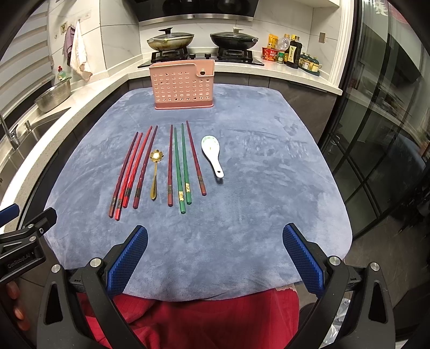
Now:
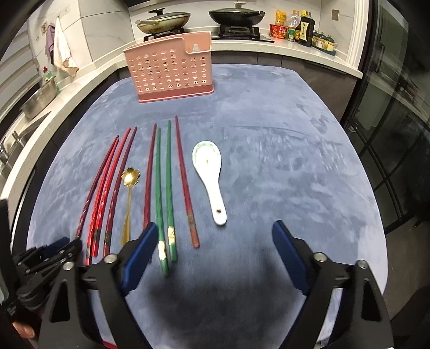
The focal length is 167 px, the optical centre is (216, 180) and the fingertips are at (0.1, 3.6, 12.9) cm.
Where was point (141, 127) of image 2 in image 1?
[161, 126]
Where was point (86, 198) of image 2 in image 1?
[120, 169]
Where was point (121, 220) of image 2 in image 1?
[150, 181]
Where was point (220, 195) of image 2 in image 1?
[219, 165]
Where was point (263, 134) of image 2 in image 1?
[247, 135]
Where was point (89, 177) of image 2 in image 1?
[119, 157]
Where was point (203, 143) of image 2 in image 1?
[208, 136]
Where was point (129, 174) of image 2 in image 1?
[156, 153]
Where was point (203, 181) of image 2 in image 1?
[208, 158]
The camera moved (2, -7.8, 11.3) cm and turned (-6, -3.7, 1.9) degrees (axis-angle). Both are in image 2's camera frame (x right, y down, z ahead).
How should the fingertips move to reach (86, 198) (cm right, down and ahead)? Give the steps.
In image 1: (120, 169)
Lens distortion: too large to triangulate
Depth by eye ≈ 21.0 cm
Right of the camera ≈ -21.1 cm
Down from the camera ≈ 2.9 cm
From the fingertips = (right, down, depth) - fingertips = (-21.1, 2.9, 21.0) - (0.1, 3.6, 12.9) = (-21.2, -0.7, 8.1) cm
Would closing now pinch that exact spot? no
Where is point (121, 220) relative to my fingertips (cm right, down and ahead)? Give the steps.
In image 1: (150, 181)
Lens distortion: too large to triangulate
Depth by eye ≈ 19.2 cm
Right of the camera ≈ -12.5 cm
Down from the camera ≈ 5.3 cm
From the fingertips = (right, down, depth) - fingertips = (-12.5, 5.3, 19.2) - (0.1, 3.6, 12.9) = (-12.6, 1.7, 6.3) cm
Would closing now pinch that exact spot? no
